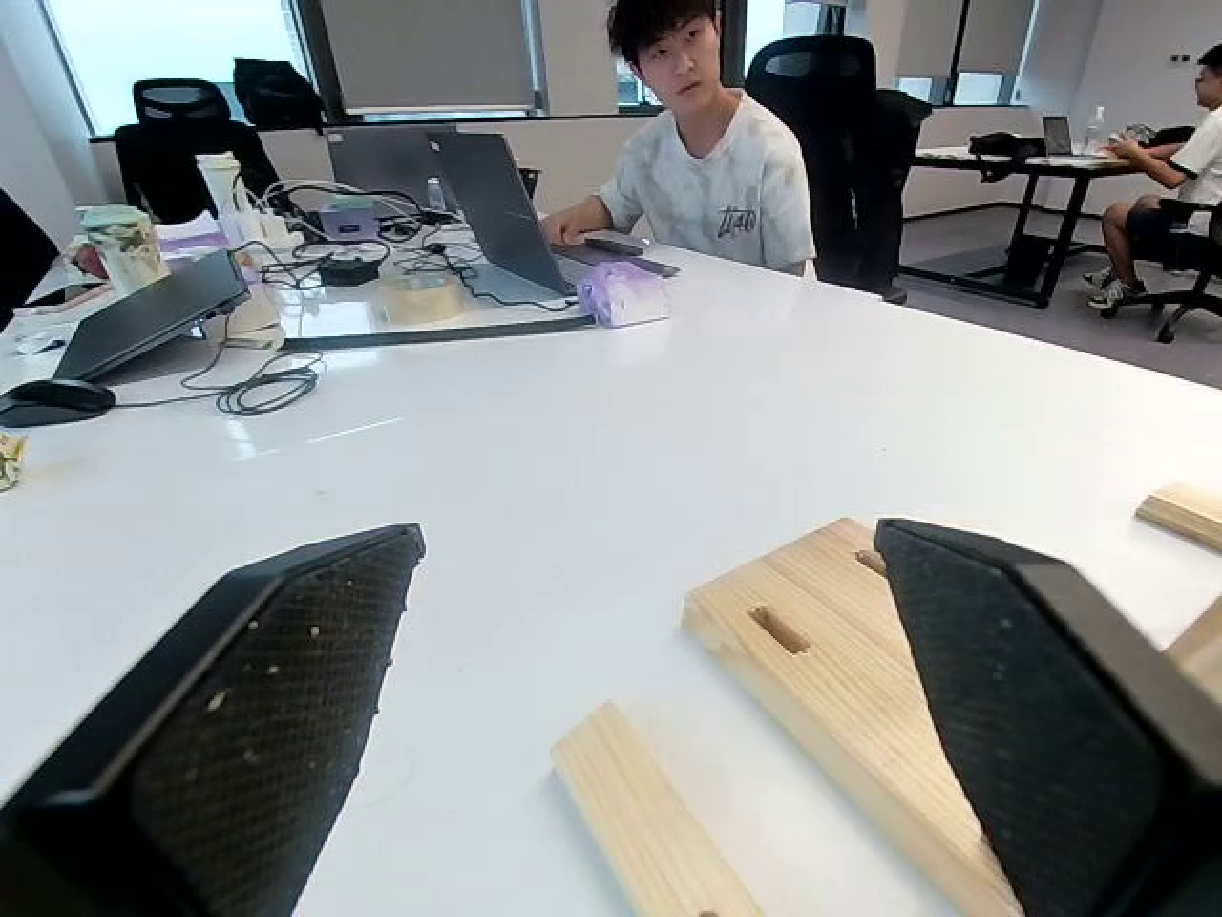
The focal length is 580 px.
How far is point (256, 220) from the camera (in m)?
1.181
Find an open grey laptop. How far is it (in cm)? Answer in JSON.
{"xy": [501, 201], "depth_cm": 89.4}
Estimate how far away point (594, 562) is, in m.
0.384
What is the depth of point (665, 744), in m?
0.274
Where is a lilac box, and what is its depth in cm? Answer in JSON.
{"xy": [621, 291], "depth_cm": 77.0}
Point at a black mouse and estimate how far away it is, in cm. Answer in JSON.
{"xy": [48, 400], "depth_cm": 55.9}
